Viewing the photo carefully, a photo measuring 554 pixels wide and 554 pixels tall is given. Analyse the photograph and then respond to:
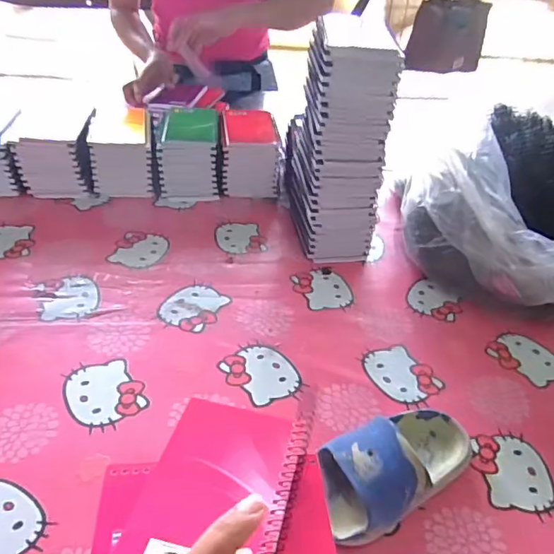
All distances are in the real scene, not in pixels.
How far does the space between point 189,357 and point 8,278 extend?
10.61 inches

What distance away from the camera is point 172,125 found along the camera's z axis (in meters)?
0.799

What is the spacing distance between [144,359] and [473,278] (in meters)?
0.415

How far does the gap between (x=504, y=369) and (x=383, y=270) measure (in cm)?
21.0

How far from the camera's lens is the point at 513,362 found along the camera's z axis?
1.962ft

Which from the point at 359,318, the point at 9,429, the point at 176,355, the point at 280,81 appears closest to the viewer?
the point at 9,429

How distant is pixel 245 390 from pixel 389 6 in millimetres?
1659

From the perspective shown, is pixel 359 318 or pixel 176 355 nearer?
pixel 176 355

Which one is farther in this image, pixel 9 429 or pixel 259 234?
pixel 259 234

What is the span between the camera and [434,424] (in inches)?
19.68

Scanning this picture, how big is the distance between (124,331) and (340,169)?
329mm

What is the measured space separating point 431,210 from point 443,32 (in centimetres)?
137.3

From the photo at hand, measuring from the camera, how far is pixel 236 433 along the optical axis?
322mm

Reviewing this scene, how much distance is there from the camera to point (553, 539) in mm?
437

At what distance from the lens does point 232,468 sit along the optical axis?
0.303 metres

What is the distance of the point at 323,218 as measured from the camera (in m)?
0.678

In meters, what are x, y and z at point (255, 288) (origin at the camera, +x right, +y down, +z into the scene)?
(-0.028, 0.015, 0.665)

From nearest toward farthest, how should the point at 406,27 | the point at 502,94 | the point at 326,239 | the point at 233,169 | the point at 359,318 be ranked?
the point at 359,318 < the point at 326,239 < the point at 233,169 < the point at 502,94 < the point at 406,27

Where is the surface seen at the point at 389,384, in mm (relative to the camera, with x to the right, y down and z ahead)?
(123, 118, 554)

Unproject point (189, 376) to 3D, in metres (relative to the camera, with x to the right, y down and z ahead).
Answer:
(-0.093, 0.106, 0.540)

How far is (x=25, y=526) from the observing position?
1.347 feet

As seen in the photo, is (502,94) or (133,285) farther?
(502,94)

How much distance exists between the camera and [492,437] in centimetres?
51.1
